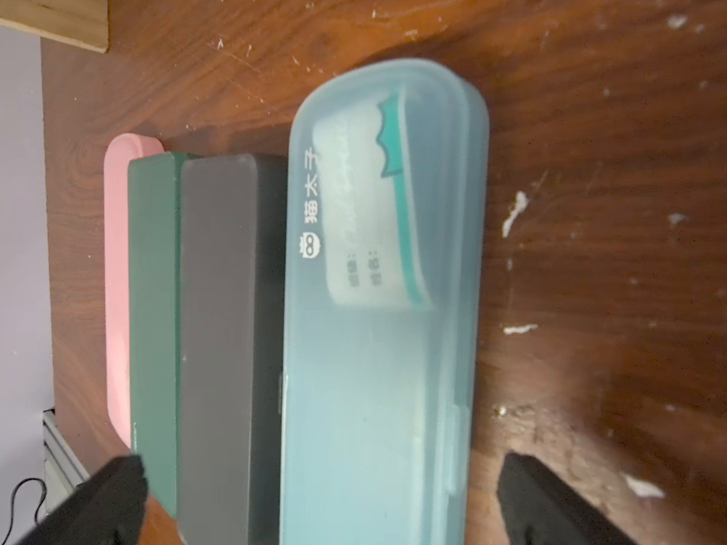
Lining up the fingers on the end teal case at x=389, y=132 means moving them 21 millimetres right and 62 millimetres up.
